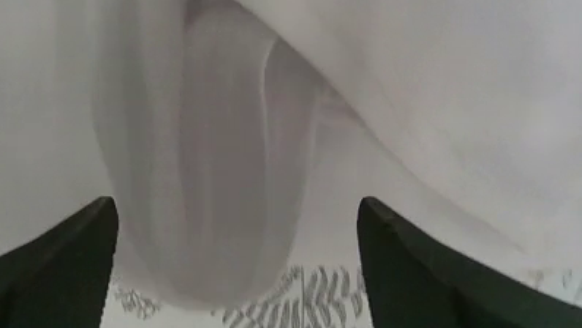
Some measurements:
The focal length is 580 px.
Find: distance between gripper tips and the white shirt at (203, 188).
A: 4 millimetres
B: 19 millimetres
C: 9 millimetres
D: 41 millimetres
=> D
